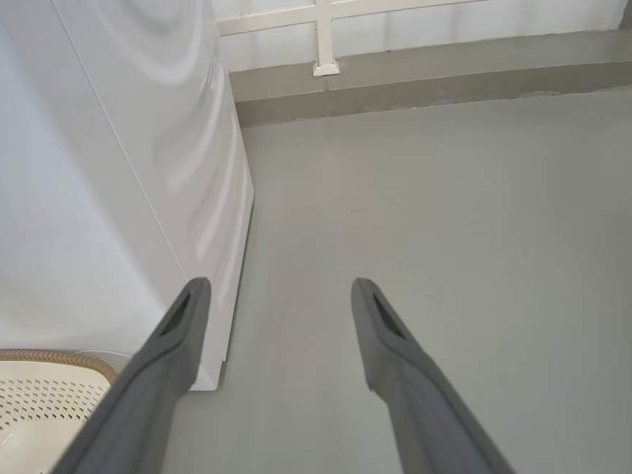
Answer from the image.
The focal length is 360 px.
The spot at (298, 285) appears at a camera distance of 59.1 cm.
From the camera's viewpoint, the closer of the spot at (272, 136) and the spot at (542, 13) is the spot at (272, 136).
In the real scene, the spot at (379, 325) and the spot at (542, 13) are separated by 142.3 cm, point to point.
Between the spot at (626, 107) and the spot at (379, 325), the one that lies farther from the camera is the spot at (626, 107).
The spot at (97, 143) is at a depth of 22.5 cm.
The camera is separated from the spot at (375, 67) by 110.3 cm.
